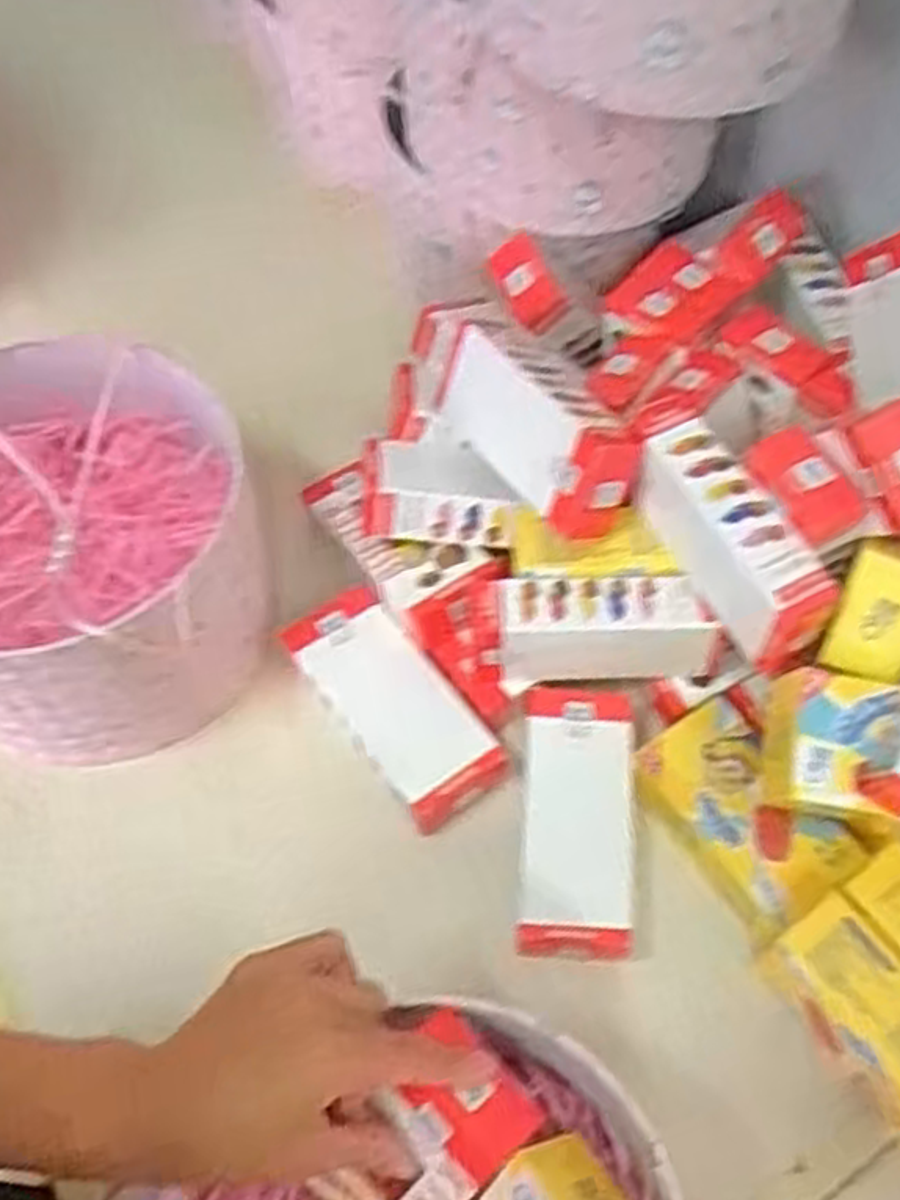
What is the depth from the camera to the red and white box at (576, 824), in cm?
66.4
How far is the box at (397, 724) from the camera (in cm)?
68.9
